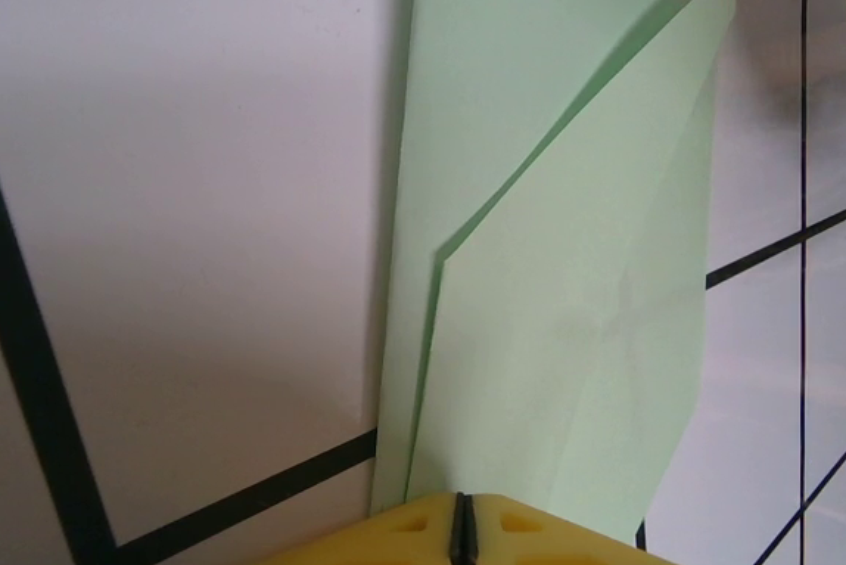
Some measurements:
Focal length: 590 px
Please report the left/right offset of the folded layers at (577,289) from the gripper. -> About 2.2 cm to the right, I think.
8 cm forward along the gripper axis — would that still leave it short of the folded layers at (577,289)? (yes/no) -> no
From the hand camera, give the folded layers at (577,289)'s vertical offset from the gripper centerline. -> The folded layers at (577,289) is 2.5 cm up.
